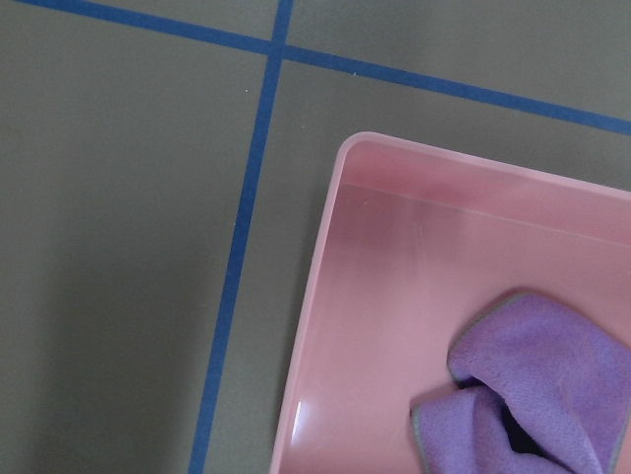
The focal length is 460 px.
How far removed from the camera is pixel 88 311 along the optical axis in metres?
0.305

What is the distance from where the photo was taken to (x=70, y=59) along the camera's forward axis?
30.4cm

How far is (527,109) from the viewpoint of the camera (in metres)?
0.330

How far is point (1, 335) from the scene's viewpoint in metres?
0.301

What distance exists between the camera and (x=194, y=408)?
31.0cm

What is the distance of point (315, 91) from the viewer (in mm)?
318

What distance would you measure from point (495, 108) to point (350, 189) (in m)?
0.122

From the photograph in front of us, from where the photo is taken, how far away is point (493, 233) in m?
0.325

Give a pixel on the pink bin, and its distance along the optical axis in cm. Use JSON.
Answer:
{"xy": [325, 325], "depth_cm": 31.4}

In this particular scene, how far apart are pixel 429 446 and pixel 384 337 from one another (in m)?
0.075

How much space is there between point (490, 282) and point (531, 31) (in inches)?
7.30

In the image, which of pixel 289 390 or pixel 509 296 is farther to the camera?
pixel 509 296

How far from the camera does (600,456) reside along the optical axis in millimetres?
301

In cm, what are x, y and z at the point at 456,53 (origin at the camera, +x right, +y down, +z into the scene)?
(10.0, -13.0, 32.6)

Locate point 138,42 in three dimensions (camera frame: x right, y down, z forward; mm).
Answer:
(-120, -130, 308)

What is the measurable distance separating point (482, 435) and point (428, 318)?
8.0cm

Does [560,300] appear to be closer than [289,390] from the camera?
No

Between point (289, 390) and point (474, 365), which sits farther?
point (474, 365)
